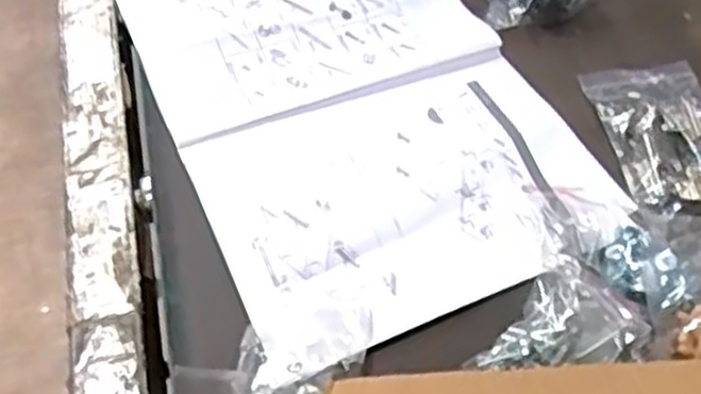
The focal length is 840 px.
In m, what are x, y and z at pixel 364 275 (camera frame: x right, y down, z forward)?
(0.010, 0.055, 0.590)

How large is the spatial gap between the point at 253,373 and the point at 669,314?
0.27 metres

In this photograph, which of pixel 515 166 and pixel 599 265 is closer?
pixel 599 265

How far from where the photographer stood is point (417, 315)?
572mm

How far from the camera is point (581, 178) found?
0.65 meters

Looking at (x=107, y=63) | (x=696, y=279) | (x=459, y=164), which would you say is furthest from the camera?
(x=107, y=63)

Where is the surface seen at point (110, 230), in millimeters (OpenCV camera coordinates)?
(-176, 24, 620)

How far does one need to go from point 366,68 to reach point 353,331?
247mm

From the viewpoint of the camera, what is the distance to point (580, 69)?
0.72m

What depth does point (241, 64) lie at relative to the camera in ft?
2.32

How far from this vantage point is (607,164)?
66.2 cm

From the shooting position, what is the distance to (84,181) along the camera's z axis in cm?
64.6

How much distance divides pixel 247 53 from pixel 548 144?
0.869 feet

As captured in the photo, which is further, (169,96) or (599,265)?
(169,96)

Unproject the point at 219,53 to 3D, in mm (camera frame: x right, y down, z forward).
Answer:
(-112, -122, 712)

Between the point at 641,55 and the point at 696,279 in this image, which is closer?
the point at 696,279

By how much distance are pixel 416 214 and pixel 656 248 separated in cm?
17.2

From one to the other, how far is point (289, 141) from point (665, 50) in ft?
1.18

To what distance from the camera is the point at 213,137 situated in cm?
65.2

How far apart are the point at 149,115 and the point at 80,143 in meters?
0.06

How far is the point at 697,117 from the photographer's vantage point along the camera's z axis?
67.4cm

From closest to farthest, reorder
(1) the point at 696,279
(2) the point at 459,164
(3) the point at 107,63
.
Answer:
(1) the point at 696,279, (2) the point at 459,164, (3) the point at 107,63

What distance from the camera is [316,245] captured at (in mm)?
599
